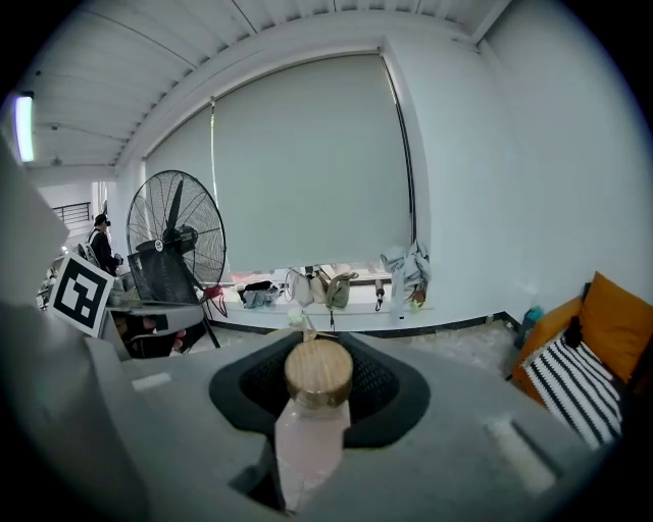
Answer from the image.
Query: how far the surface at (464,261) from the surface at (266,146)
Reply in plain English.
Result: roughly 179.9 cm
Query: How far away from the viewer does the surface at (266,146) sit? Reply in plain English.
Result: 109.8 cm from the camera.
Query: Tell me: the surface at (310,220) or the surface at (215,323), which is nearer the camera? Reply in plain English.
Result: The surface at (310,220) is the nearer one.
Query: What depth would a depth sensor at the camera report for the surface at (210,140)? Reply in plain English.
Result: Depth: 112.7 cm.
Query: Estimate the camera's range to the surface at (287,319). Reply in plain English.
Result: Maybe 128.0 cm.
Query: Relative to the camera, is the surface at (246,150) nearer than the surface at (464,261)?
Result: No
